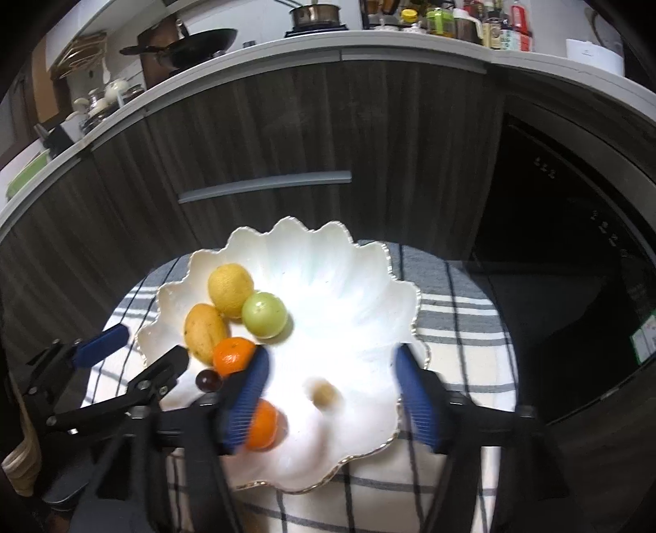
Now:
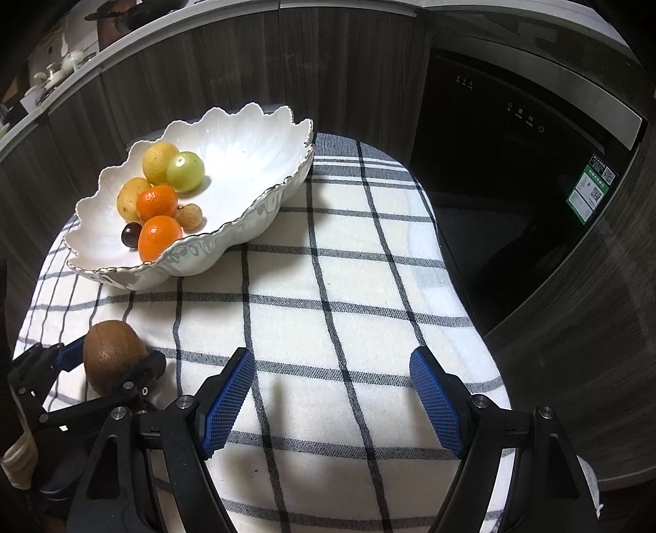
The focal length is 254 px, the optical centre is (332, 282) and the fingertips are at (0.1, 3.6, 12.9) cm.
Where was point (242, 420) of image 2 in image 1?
out of view
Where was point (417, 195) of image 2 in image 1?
[506, 354]
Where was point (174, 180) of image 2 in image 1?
[253, 328]
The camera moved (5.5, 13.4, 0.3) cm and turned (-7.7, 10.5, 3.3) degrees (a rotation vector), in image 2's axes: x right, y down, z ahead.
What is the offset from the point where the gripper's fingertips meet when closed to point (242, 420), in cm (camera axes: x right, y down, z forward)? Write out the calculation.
In image 1: out of view, so can't triangulate
Depth ~ 13.5 cm
Right of the camera ~ -5.6 cm
Down from the camera ~ 8.7 cm
Offset = (right, down, depth) - fingertips = (-5.6, 8.7, 13.5) - (0.1, 3.6, 12.9) = (-5.7, 5.1, 0.6) cm
Between the fingers? no
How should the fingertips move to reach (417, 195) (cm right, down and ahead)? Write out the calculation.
In image 1: (506, 354)
Lens distortion: too large to triangulate
Depth ~ 26.1 cm
Right of the camera ~ 9.6 cm
Down from the camera ~ -9.7 cm
Offset = (right, down, depth) - fingertips = (9.6, -9.7, 26.1) - (0.1, 3.6, 12.9) = (9.5, -13.3, 13.2) cm
Between the fingers? no
